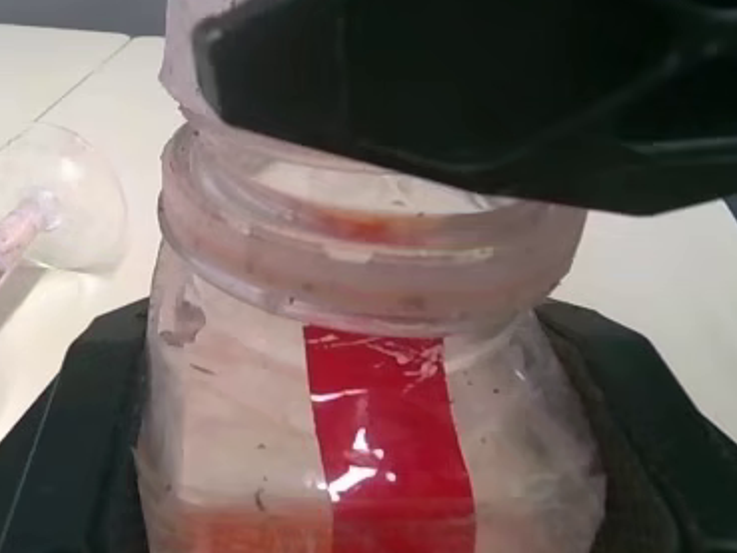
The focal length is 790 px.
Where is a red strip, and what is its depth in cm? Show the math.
Position in the image: (396, 472)
Edge pixels: (333, 526), (473, 518)
Apparent size = √((473 - 333)² + (526 - 518)²) = 140 px
True size ≈ 1.1 cm
Distance from the camera = focal length · true size / apparent size = 790 · 1.1 / 140 = 6.2 cm
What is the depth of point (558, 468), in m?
0.064
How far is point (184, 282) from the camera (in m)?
0.072
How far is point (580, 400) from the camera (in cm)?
7.1
